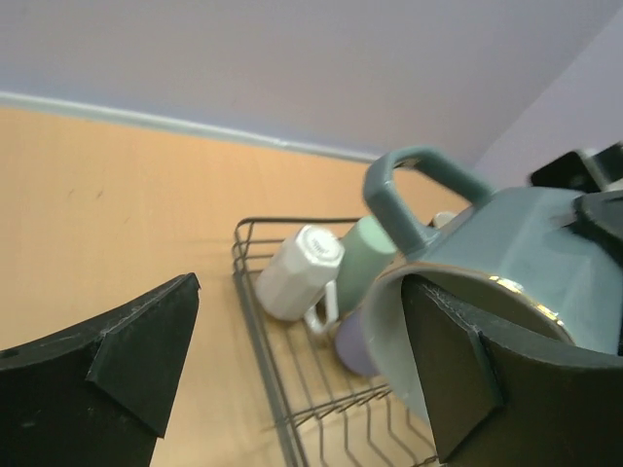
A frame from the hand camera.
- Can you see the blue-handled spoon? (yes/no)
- No.
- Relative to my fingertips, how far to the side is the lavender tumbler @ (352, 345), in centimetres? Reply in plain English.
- For the lavender tumbler @ (352, 345): 5 centimetres to the right.
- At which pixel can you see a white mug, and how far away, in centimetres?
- (297, 272), 43 centimetres
